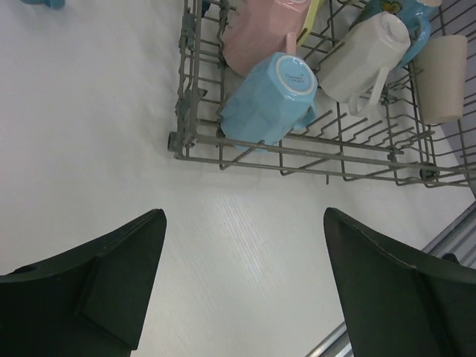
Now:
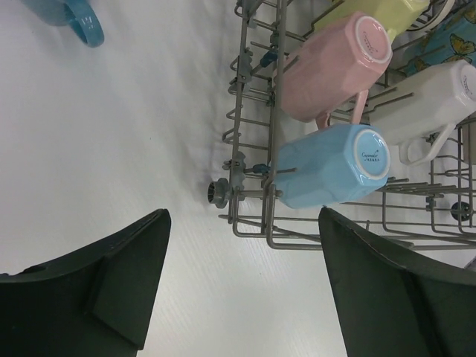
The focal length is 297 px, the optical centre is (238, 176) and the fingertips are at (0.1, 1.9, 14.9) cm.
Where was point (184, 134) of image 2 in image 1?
[145, 97]
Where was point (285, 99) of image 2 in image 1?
[230, 54]
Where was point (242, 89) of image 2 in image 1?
[186, 42]
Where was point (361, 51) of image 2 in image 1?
out of view
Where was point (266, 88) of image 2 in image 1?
[217, 52]
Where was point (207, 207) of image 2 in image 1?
[169, 161]
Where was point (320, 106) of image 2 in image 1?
[258, 54]
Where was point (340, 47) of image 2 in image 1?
out of view
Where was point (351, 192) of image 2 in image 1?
[282, 110]
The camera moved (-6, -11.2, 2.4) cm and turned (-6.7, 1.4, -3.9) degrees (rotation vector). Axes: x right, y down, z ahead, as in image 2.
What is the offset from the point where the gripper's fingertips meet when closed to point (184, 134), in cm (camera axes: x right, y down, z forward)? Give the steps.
Same point in image 1: (145, 97)
Lens distortion: small
Without the rotation = (145, 97) rotated by (6.7, -1.4, 3.9) degrees = (140, 51)
Shift in y = 51 - 134 = -83 px
Pixels from centre = 51 - 176 = -125 px
Depth = (focal length * move down - pixels from centre * move ahead) / shift = (297 * (-11.2) - (-125) * 2.4) / (-83) = (-3326.4 - (-300)) / (-83) = -3026.4 / (-83) = 36.5 cm
Right of the camera: about -6.8 cm
Down from the camera: about -5.1 cm
Offset = (right, down, depth) - fingertips = (-6.8, -5.1, 36.5) - (0.1, 1.9, 14.9) = (-6.9, -7.0, 21.6) cm
Between the fingers? no
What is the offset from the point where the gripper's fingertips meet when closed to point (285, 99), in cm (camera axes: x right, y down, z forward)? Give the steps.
Same point in image 1: (230, 54)
Lens distortion: small
Without the rotation = (230, 54) rotated by (6.7, -1.4, 3.9) degrees = (232, 11)
Shift in y = 11 - 99 = -88 px
Pixels from centre = 11 - 176 = -165 px
Depth = (focal length * move down - pixels from centre * move ahead) / shift = (297 * (-11.2) - (-165) * 2.4) / (-88) = (-3326.4 - (-396)) / (-88) = -2930.4 / (-88) = 33.3 cm
Right of the camera = (x - centre x) * depth / focal length = (285 - 238) * 33.3 / 297 = 5.3 cm
Down from the camera = (y - centre y) * depth / focal length = (99 - 176) * 33.3 / 297 = -8.6 cm
Offset = (right, down, depth) - fingertips = (5.3, -8.6, 33.3) - (0.1, 1.9, 14.9) = (5.2, -10.5, 18.4) cm
Between the fingers? no
